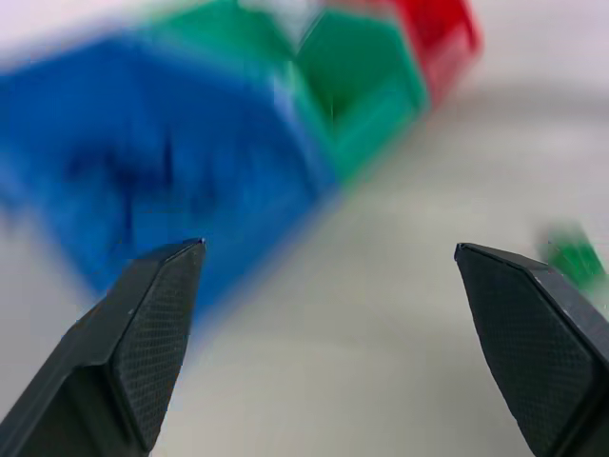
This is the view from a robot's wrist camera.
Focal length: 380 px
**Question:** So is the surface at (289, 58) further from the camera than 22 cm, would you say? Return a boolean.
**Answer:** true

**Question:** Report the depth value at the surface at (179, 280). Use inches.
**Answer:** Roughly 3.2 in from the viewpoint.

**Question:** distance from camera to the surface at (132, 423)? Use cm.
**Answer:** 6.2 cm.

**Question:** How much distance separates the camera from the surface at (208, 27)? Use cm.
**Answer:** It's about 26.0 cm away.

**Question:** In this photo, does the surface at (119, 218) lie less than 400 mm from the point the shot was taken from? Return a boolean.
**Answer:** true

